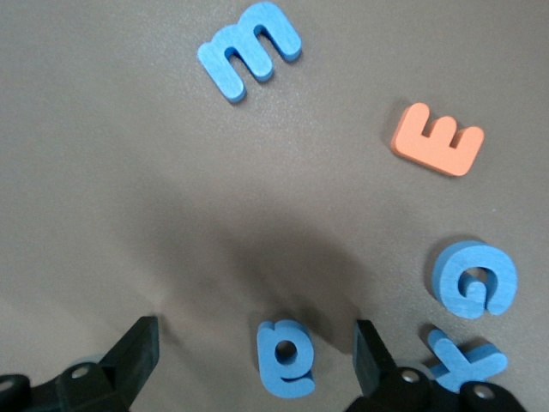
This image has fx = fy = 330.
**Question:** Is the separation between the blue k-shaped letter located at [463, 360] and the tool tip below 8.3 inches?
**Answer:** yep

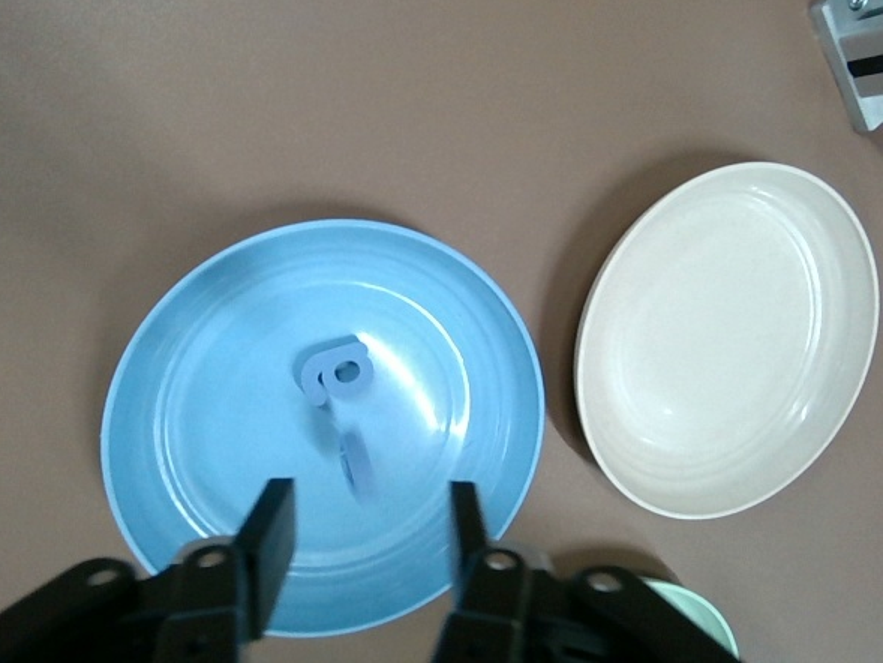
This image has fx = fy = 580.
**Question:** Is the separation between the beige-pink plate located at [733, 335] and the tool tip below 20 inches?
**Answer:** yep

